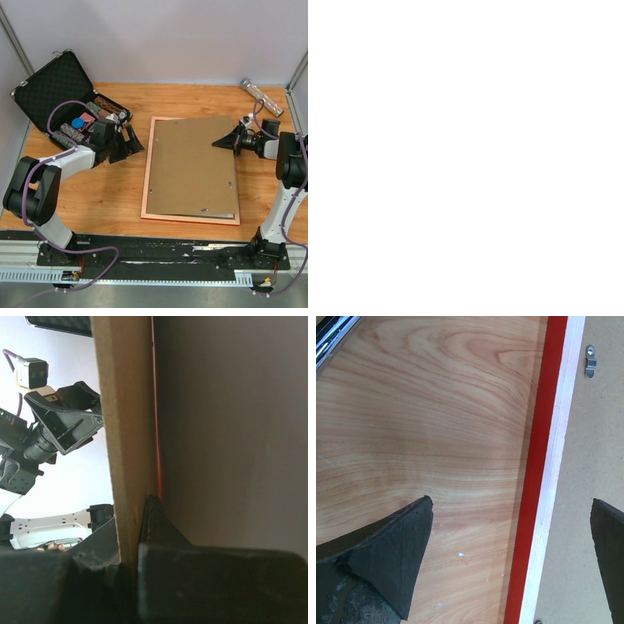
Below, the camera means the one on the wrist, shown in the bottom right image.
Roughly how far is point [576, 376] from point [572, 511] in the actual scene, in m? 0.108 meters or so.
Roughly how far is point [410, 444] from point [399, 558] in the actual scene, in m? 0.075 meters or so.
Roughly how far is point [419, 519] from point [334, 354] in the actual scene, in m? 0.087 meters or so.
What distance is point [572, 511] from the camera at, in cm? Estimated at 22.3 centimeters.
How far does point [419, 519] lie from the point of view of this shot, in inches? It's about 5.3 inches away.
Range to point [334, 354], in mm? That's 141 millimeters.
